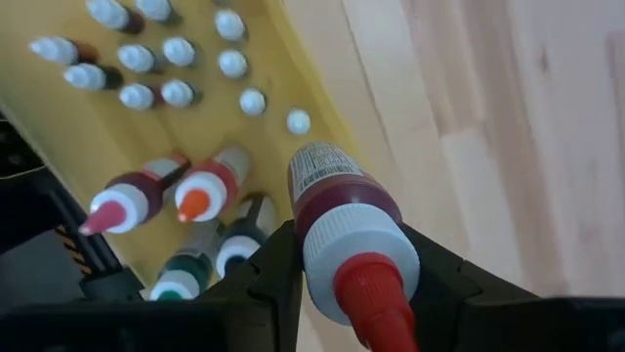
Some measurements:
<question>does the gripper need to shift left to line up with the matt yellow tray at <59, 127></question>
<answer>yes</answer>
